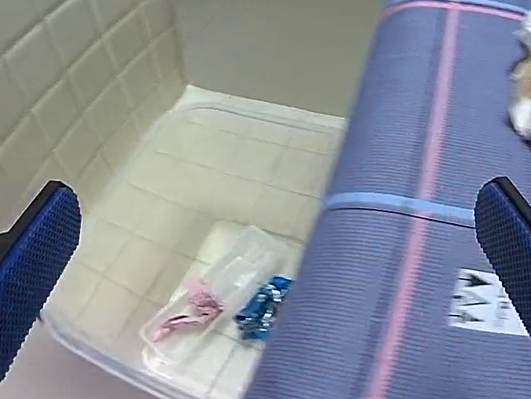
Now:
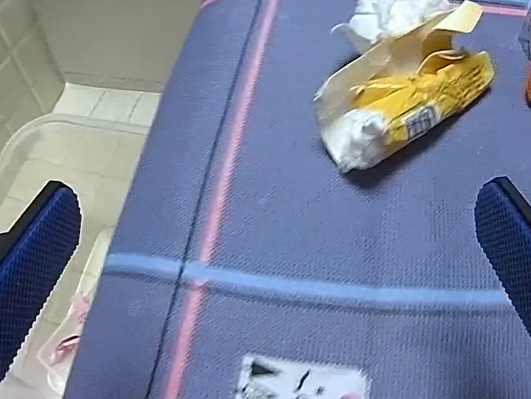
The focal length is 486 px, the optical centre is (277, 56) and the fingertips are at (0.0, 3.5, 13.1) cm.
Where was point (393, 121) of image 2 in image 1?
out of view
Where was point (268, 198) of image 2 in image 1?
[470, 155]
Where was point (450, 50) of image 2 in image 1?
out of view
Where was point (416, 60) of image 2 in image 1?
out of view
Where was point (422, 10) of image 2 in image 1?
out of view
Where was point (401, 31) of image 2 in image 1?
out of view
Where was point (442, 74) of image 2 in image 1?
out of view
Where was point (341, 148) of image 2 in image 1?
[524, 120]
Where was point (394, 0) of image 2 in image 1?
out of view
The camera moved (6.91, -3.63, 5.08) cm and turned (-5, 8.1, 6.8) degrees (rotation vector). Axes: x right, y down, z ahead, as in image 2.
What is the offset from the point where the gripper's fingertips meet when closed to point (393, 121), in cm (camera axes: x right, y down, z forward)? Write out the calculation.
Match in image 1: out of view, so can't triangulate
Depth ≈ 17.7 cm
Right of the camera ≈ 4.4 cm
Down from the camera ≈ 2.5 cm
Offset = (right, down, depth) − fingertips = (4.4, 2.5, 17.7) − (0.0, 3.5, 13.1) = (4.4, -1.0, 4.6) cm
Between the fingers? no
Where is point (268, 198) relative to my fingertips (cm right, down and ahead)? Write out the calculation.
Match in image 1: (470, 155)
Lens distortion: too large to triangulate
Depth ≈ 18.3 cm
Right of the camera ≈ -0.3 cm
Down from the camera ≈ 5.5 cm
Offset = (right, down, depth) − fingertips = (-0.3, 5.5, 18.3) − (0.0, 3.5, 13.1) = (-0.3, 2.0, 5.2) cm
Between the fingers? no
